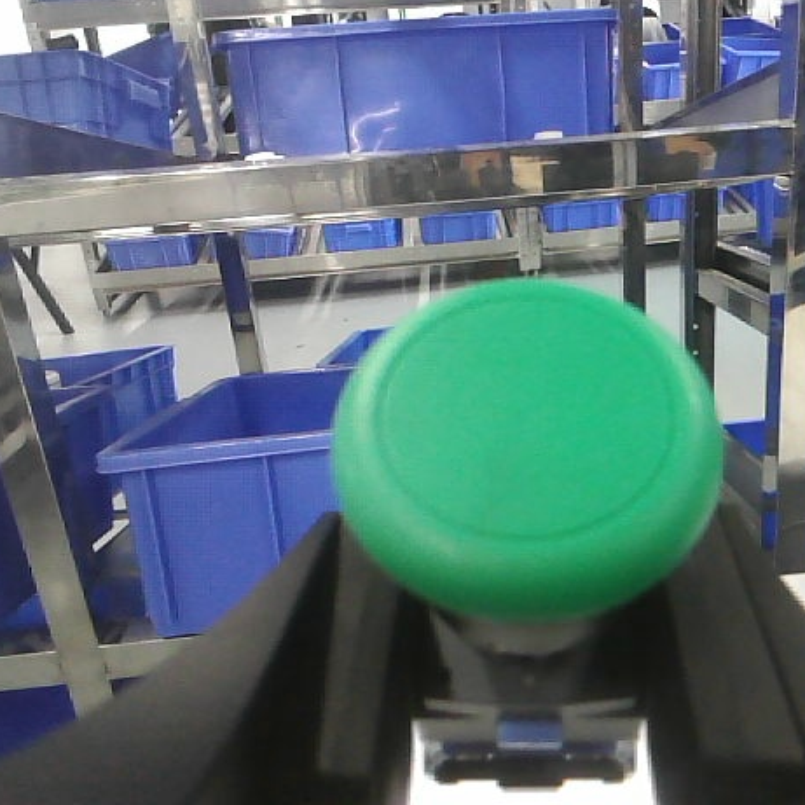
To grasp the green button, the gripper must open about 4 centimetres.
